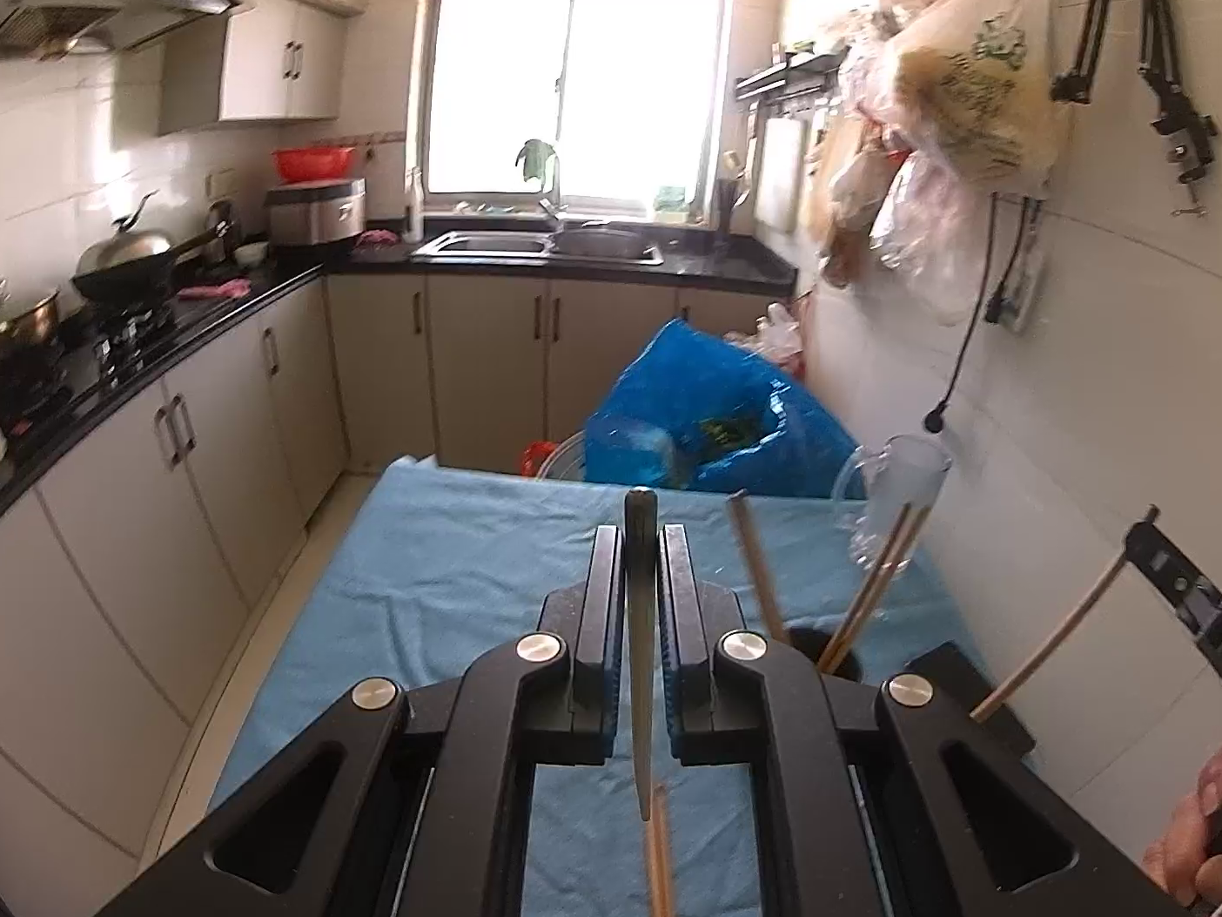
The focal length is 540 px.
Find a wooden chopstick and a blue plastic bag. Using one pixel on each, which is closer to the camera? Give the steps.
Wooden chopstick: pixel (740, 510), depth ~ 35.8 cm
Blue plastic bag: pixel (696, 396), depth ~ 92.4 cm
Comparison: 35.8 < 92.4
Closer to the camera: wooden chopstick
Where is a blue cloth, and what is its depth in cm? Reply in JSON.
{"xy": [450, 561], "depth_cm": 52.6}
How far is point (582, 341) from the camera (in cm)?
156.0
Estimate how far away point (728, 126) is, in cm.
178.2
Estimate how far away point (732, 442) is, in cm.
95.5
